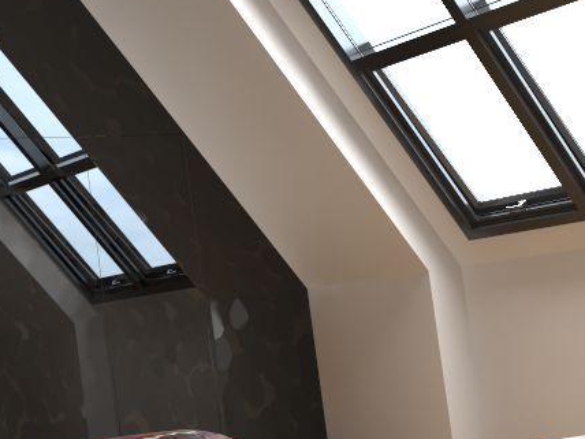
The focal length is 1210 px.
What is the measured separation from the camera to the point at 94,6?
270 inches

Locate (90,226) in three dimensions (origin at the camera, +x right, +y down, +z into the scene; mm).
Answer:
(-1117, 38, 6752)

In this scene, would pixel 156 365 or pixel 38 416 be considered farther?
pixel 156 365

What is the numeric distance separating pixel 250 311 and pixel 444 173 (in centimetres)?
157

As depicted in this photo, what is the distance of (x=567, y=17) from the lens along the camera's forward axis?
17.7 ft

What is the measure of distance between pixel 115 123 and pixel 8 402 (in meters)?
1.68

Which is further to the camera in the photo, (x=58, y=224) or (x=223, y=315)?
(x=223, y=315)

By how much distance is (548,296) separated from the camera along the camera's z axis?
646 cm

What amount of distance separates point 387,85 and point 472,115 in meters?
0.48

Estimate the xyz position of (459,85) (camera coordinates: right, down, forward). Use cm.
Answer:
(84, -67, 607)

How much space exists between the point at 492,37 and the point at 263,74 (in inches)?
52.8

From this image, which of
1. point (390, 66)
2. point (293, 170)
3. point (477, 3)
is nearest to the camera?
point (477, 3)

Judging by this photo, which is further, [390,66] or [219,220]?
[219,220]

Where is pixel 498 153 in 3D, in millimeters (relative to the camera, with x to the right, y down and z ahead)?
(1068, -340, 6268)

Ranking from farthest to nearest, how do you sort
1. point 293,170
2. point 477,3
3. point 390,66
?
point 293,170 → point 390,66 → point 477,3

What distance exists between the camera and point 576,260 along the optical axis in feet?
20.7

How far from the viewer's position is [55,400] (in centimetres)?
648

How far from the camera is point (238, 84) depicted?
21.7 ft

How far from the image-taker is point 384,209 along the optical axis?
664 cm

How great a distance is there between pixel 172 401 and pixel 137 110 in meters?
1.69

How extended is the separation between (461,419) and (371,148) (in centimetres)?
160

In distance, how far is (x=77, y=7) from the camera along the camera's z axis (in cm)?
689

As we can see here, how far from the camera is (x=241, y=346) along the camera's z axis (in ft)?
23.8
